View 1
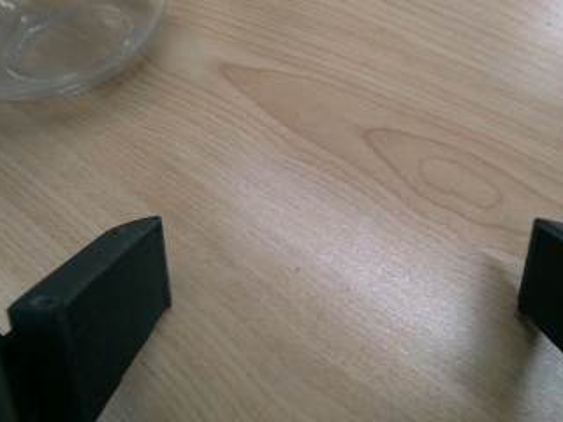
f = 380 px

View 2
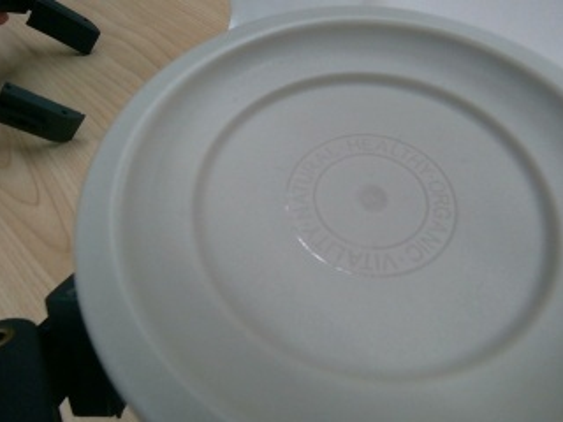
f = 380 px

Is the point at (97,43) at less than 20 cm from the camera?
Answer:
No
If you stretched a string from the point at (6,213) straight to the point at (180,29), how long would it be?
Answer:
About 19.1 cm
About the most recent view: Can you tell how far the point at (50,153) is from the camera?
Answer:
About 23.9 cm
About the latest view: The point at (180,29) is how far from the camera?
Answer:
About 31.5 cm
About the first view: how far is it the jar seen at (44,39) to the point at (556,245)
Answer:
About 17.4 cm
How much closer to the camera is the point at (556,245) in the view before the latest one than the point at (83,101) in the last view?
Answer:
19.8 cm
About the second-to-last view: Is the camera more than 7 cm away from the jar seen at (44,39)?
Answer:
Yes
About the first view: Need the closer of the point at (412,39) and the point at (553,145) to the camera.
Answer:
The point at (553,145)
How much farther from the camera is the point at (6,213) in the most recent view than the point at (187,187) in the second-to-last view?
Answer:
9.9 cm
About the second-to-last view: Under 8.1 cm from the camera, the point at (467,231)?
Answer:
No
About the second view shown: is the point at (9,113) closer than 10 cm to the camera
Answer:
No
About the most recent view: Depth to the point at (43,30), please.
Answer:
About 28.0 cm
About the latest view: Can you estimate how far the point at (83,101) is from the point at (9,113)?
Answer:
About 6.0 cm
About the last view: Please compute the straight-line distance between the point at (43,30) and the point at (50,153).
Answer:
About 10.5 cm
